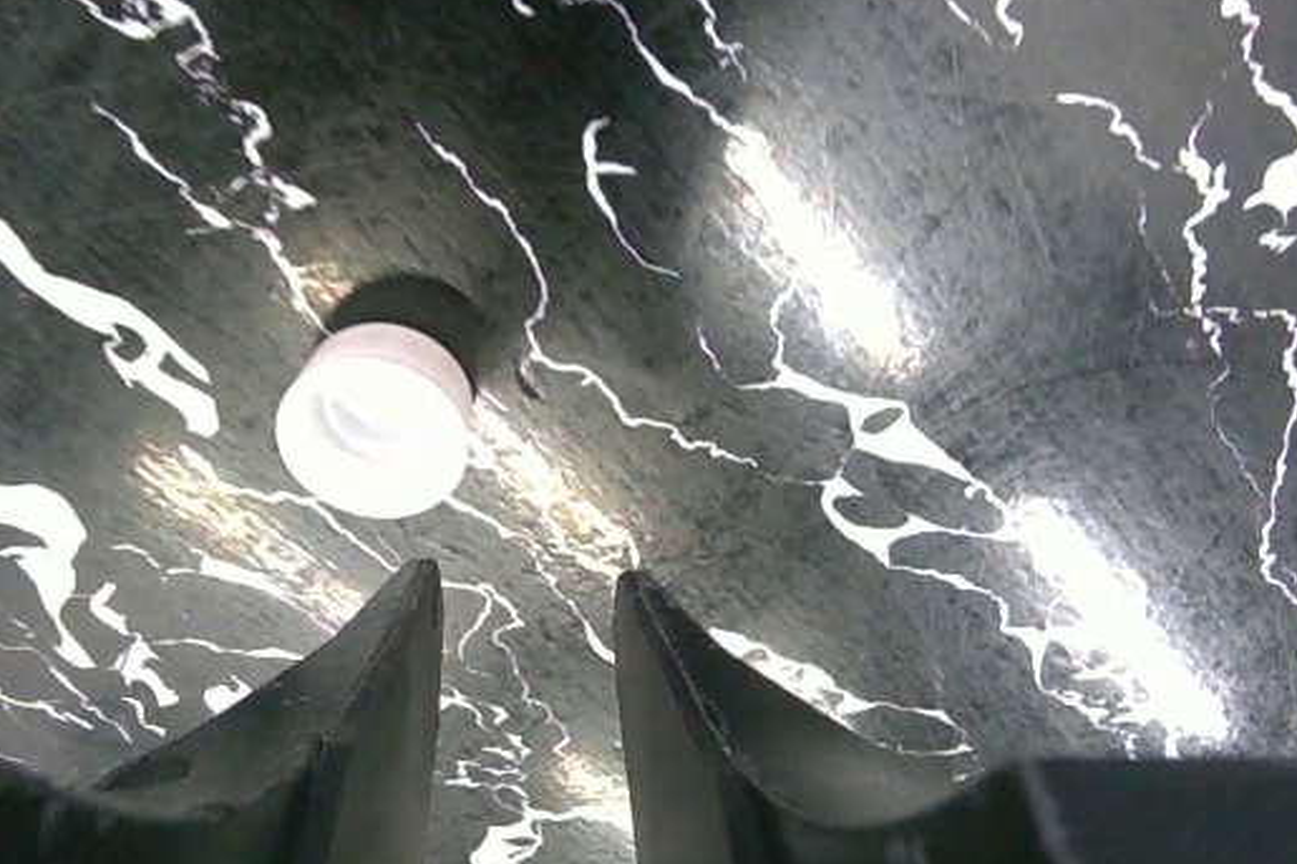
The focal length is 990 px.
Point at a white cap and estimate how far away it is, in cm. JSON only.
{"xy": [373, 421], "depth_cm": 16.0}
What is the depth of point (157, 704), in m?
0.222
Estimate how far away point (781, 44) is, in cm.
13.7
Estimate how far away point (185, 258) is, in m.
0.160
